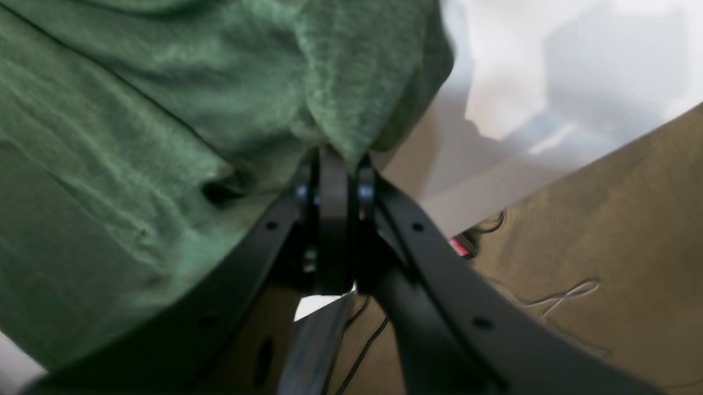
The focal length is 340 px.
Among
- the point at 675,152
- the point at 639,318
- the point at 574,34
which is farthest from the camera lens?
the point at 639,318

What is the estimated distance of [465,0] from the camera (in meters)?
0.132

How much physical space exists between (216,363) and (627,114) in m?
0.168

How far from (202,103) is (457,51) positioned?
0.401ft

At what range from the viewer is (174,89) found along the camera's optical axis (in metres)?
0.168

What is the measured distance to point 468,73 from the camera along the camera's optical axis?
0.475ft

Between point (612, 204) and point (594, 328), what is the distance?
437 millimetres

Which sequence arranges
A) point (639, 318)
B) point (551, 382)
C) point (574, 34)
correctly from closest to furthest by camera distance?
point (551, 382) < point (574, 34) < point (639, 318)

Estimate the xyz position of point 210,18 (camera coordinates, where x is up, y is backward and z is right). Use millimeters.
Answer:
(79, -148, -62)

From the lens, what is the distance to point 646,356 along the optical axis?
40.40 inches

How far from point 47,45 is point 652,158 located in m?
1.025

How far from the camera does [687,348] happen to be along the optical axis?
3.212 feet

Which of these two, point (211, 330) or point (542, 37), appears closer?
point (211, 330)

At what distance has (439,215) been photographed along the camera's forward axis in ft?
0.599

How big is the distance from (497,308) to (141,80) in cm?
19.1

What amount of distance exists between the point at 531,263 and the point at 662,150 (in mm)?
403

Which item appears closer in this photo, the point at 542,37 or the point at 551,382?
the point at 551,382

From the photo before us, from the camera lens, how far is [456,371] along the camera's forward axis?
56 mm

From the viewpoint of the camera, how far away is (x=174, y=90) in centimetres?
16.8

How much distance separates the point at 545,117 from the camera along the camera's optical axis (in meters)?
0.145

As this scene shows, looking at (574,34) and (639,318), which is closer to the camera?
(574,34)

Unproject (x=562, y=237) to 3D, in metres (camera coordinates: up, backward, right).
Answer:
(-0.107, -0.908, 0.561)

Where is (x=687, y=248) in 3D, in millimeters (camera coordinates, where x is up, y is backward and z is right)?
(-127, -842, 830)
